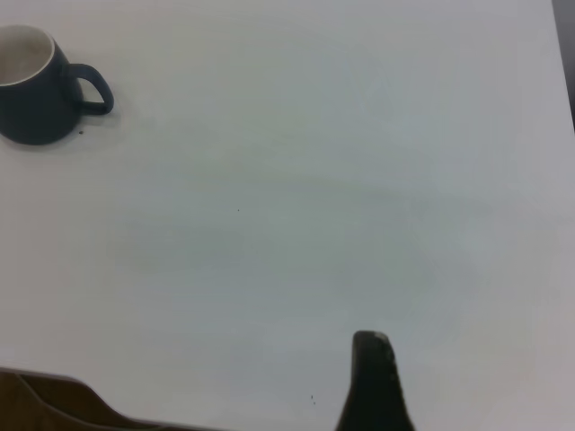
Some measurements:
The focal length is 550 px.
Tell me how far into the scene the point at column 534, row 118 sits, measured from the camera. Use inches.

23.3 inches

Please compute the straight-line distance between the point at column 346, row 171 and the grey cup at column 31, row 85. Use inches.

12.0 inches

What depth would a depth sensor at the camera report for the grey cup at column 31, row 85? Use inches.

19.4 inches

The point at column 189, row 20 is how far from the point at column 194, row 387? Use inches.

17.0 inches

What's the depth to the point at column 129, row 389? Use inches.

17.6 inches

